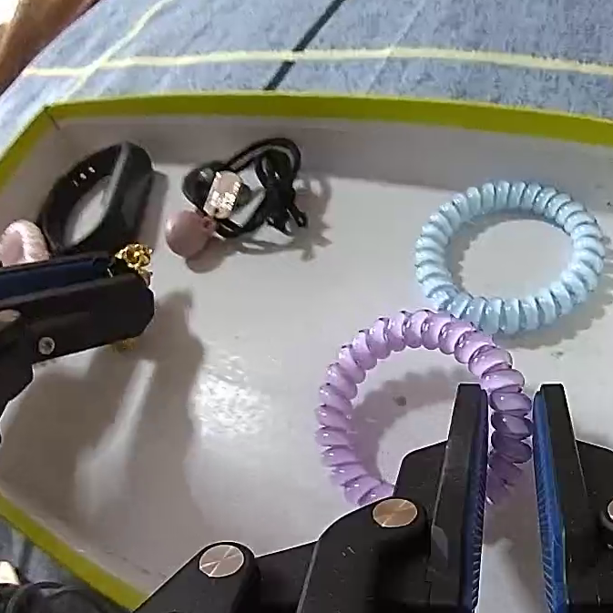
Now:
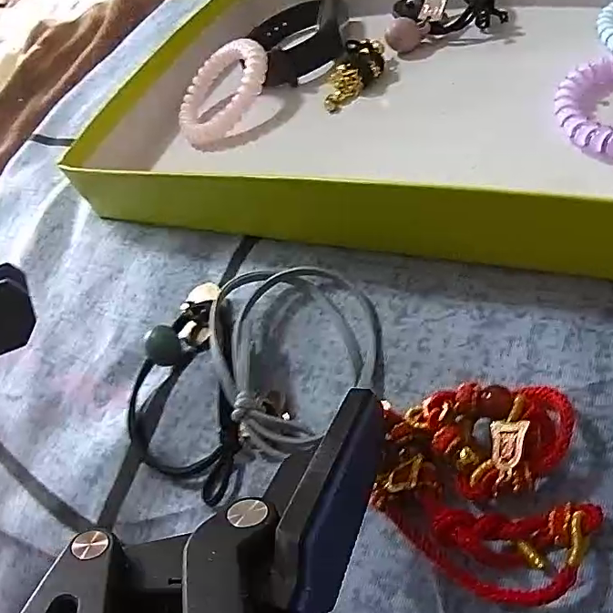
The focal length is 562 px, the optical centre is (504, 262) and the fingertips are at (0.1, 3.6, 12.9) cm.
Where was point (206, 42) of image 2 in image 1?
[25, 175]
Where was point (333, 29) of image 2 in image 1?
[118, 212]
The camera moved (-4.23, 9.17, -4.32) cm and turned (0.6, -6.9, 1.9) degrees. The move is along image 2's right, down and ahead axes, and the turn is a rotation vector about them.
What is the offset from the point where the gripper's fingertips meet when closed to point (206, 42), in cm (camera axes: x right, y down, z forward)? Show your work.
Same point in image 1: (25, 175)
Lens distortion: too large to triangulate
Depth by eye ≈ 25.1 cm
Right of the camera ≈ -15.8 cm
Down from the camera ≈ -11.7 cm
From the fingertips = (right, down, depth) - fingertips = (-15.8, -11.7, 25.1) - (0.1, 3.6, 12.9) = (-15.9, -15.3, 12.2) cm
Is that point where the fingertips would close? no
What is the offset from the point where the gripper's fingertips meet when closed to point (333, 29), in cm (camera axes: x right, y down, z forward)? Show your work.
Same point in image 1: (118, 212)
Lens distortion: too large to triangulate
Depth by eye ≈ 22.2 cm
Right of the camera ≈ -7.4 cm
Down from the camera ≈ -10.2 cm
From the fingertips = (right, down, depth) - fingertips = (-7.4, -10.2, 22.2) - (0.1, 3.6, 12.9) = (-7.5, -13.8, 9.3) cm
Is that point where the fingertips would close? no
